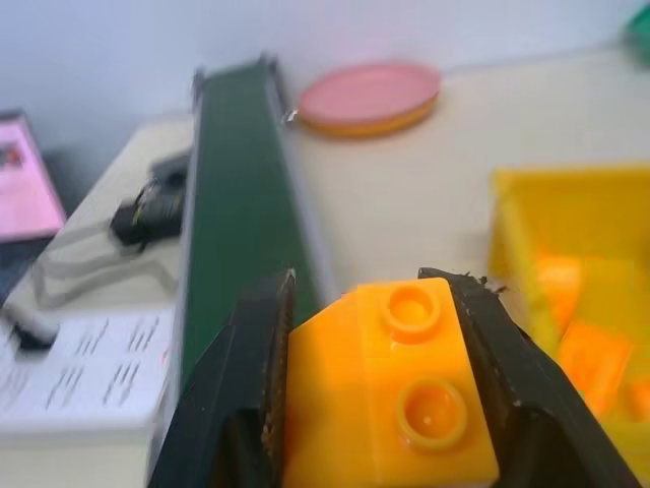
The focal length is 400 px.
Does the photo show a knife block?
no

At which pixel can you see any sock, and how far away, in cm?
I don't see the sock anywhere in the frame.

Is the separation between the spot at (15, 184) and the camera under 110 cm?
yes

